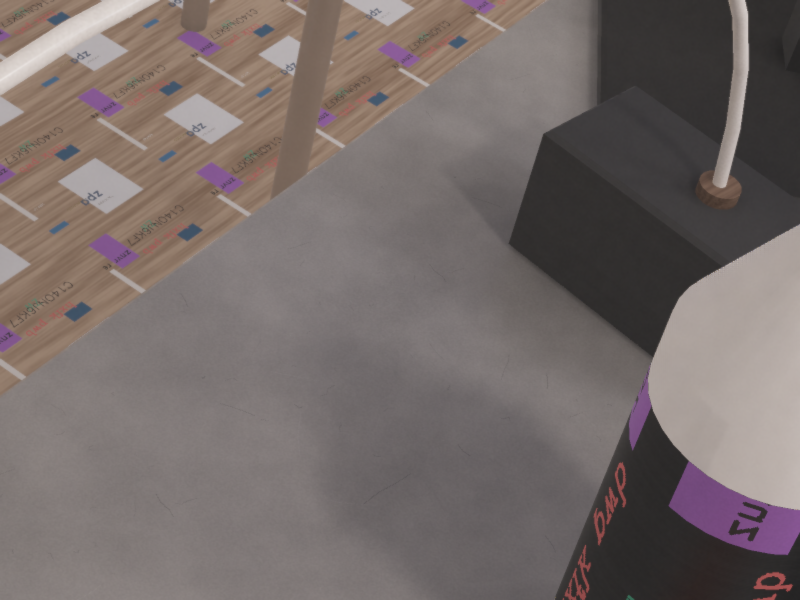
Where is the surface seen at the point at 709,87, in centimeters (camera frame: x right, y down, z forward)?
(13.2, -9.0, 79.3)

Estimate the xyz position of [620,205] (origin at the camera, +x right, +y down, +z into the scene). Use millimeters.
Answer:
(78, -33, 656)

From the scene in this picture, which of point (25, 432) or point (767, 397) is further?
point (25, 432)

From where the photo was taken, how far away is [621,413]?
2.145ft

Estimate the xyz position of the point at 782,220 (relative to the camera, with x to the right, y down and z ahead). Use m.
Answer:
(0.135, -0.028, 0.656)

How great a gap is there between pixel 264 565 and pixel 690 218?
194 mm

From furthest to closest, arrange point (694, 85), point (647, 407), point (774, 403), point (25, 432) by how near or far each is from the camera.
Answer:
point (694, 85), point (25, 432), point (647, 407), point (774, 403)

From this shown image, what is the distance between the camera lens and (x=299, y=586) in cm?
57.2

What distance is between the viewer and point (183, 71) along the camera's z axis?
75.90 inches

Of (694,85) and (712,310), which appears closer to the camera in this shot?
(712,310)

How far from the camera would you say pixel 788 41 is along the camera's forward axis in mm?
819

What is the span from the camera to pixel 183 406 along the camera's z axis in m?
0.62

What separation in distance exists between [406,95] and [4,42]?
0.42m

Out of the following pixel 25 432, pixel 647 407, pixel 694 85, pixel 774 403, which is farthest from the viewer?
pixel 694 85

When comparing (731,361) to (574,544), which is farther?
(574,544)

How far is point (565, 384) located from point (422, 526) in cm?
9.0

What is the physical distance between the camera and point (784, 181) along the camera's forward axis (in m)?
0.76

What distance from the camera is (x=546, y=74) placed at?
0.79 meters

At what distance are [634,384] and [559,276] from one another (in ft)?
0.17

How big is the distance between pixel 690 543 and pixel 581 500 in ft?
0.43

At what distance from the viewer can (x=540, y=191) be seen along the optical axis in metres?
0.68

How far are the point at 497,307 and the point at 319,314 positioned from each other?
68 mm

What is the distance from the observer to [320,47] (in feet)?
5.08
